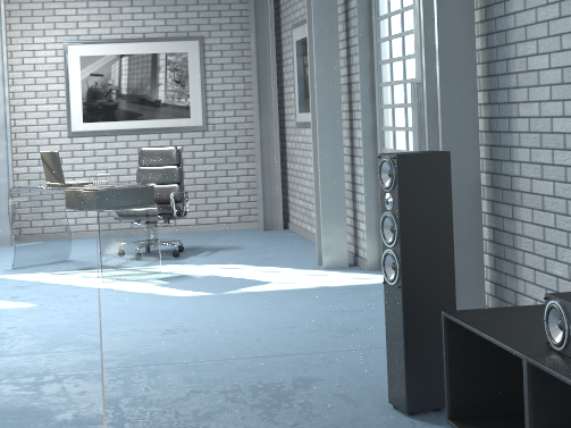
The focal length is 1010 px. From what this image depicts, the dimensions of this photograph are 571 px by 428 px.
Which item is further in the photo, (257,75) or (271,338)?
(257,75)

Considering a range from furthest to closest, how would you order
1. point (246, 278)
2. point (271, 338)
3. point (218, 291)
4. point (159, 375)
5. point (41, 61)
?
point (41, 61), point (246, 278), point (218, 291), point (271, 338), point (159, 375)

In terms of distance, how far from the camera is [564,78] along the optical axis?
14.5 ft

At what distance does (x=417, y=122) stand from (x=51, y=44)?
519cm

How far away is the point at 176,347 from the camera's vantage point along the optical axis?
543cm

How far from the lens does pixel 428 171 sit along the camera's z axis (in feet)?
13.3

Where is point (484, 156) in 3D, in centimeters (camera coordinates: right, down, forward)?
(105, -31, 539)

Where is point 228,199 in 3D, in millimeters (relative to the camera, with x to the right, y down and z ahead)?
(-618, -163, 10926)

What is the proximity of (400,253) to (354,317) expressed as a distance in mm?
2101

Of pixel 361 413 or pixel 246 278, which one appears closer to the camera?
pixel 361 413

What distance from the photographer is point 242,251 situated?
9188mm

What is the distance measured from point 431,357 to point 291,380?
826 mm

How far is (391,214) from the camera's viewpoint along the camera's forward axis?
4064 mm

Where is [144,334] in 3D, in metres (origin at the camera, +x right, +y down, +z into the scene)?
(-0.81, 0.69, 5.79)

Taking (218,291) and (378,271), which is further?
(378,271)

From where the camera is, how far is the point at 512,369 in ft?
12.2

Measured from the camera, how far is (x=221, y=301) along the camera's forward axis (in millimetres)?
6743

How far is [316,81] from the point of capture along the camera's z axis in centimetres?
782

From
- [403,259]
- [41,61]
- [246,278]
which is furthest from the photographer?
[41,61]

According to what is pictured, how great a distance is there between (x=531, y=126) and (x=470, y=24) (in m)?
0.67

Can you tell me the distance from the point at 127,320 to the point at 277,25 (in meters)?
5.42

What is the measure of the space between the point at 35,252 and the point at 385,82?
3.43 meters

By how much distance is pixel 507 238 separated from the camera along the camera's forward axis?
516 centimetres
